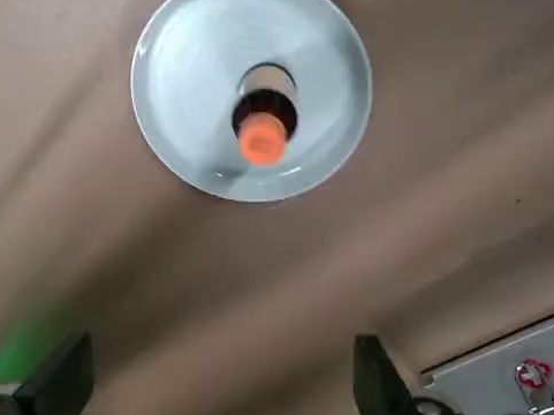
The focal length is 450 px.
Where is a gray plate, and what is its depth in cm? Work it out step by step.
Position in the image: (176, 63)
Edge pixels: (130, 86), (371, 86)
Apparent size = 371 − 130 = 241 px
Real size ≈ 18.4 cm
Depth = focal length × real size / apparent size = 450 × 18.4 / 241 = 34.4 cm
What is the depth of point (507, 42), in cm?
32.0
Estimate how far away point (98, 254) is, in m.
0.470
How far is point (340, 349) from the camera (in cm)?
53.3
